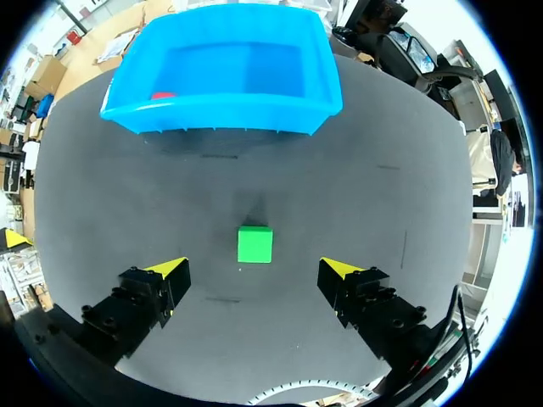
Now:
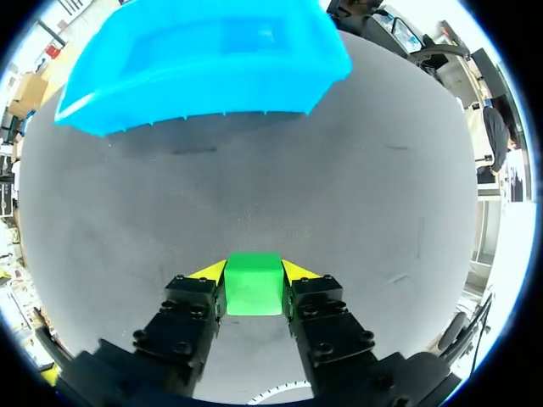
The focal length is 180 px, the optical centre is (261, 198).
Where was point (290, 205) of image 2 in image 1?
[290, 207]
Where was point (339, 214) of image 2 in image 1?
[330, 219]
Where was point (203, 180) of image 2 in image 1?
[224, 180]
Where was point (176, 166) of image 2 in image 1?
[203, 167]
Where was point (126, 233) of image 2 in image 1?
[153, 216]
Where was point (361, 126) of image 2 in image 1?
[358, 147]
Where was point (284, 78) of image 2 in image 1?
[293, 110]
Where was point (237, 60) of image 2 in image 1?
[259, 98]
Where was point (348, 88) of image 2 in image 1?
[350, 113]
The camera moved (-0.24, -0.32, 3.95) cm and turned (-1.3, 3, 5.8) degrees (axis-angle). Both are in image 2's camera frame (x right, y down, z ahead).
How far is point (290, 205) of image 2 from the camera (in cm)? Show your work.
Same point in image 1: (290, 207)
Lens distortion: small
With the camera's turn undone = (290, 207) rotated by (1.3, -3, -5.8) degrees = (281, 200)
Parallax in x = 281 - 290 = -9 px, too small to triangulate
Depth ≈ 14.2 cm
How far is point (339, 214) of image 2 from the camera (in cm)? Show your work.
Same point in image 1: (330, 219)
Lens distortion: too large to triangulate
Depth ≈ 14.5 cm
